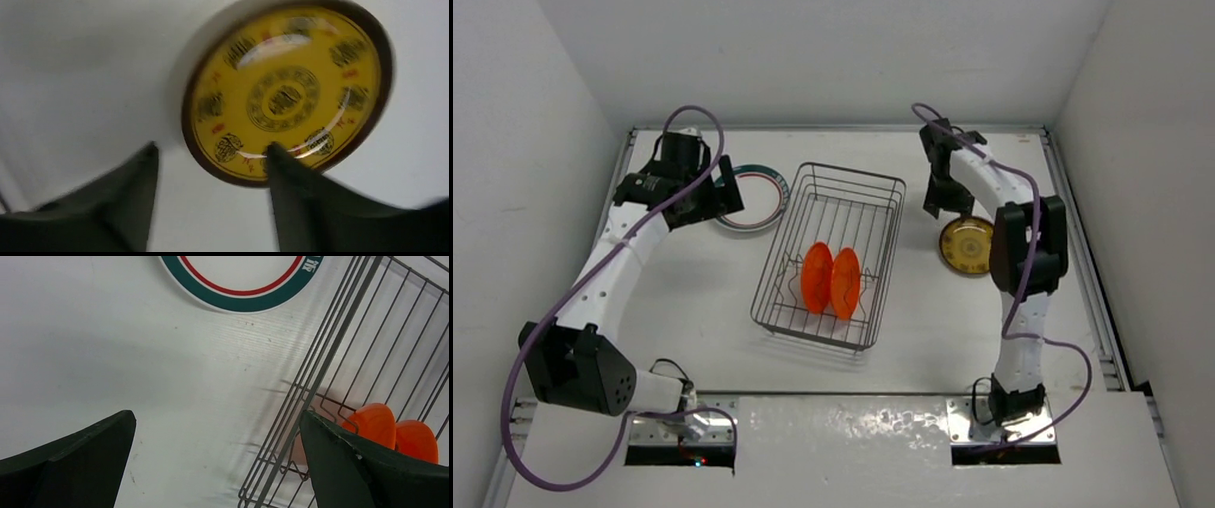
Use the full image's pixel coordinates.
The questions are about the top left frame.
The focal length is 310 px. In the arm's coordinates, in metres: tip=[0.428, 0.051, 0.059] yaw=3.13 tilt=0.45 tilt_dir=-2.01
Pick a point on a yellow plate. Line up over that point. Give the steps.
Yellow plate: at (287, 94)
Going straight down, the gripper lands at: (195, 102)
Error right in the picture ≈ 0.062 m
Error up in the picture ≈ 0.000 m
Picture right, in the arm's axes = (cos(yaw), sin(yaw)) = (cos(3.13), sin(3.13)) = (-1.000, 0.012)
Picture up, in the arm's axes = (-sin(yaw), cos(yaw)) = (-0.012, -1.000)
Move = error right × picture right + error up × picture up = 0.062 × (-1.000, 0.012) + 0.000 × (-0.012, -1.000) = (-0.062, 0.001) m
Target = tip + move = (0.428, 0.051) + (-0.062, 0.001) = (0.366, 0.052) m
Length of the move = √((-0.062)² + 0.001²) = 0.062 m
Lined up before the move (within 0.02 m)? 0.062 ≥ 0.02, so no
